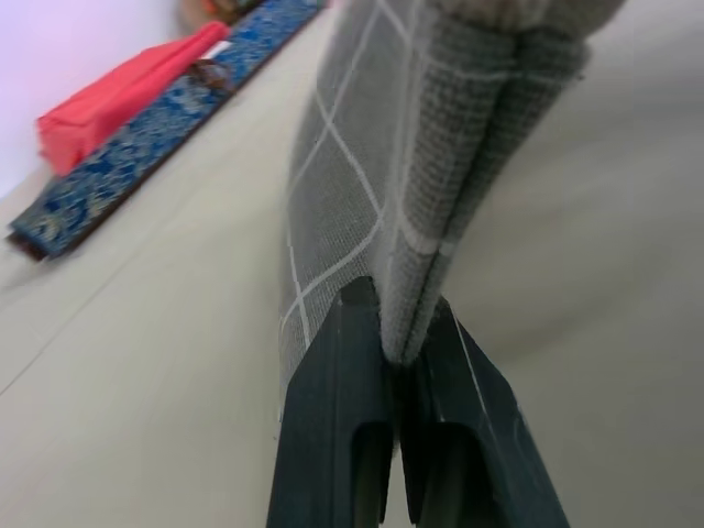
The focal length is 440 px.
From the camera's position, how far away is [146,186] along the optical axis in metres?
0.341

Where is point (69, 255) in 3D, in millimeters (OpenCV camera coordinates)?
(-203, -8, 314)

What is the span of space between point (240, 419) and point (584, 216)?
0.415 ft

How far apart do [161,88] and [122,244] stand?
19.3 cm

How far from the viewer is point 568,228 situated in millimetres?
132

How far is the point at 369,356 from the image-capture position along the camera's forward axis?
64 mm

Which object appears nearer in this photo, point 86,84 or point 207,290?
point 207,290

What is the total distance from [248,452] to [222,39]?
0.439 m

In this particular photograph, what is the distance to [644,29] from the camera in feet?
0.601

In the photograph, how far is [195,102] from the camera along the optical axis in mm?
376

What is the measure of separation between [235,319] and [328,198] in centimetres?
7.5

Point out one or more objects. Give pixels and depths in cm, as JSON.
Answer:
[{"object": "folded grey fabric", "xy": [364, 177], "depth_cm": 11.3}]

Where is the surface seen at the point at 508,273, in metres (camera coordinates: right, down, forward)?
(0.048, 0.002, 0.130)

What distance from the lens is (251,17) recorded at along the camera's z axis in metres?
0.426

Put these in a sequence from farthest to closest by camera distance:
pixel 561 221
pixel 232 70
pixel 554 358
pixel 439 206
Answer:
pixel 232 70 > pixel 561 221 > pixel 554 358 > pixel 439 206

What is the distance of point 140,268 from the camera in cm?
25.4

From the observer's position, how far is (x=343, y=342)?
0.214 ft

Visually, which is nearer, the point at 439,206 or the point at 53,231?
the point at 439,206
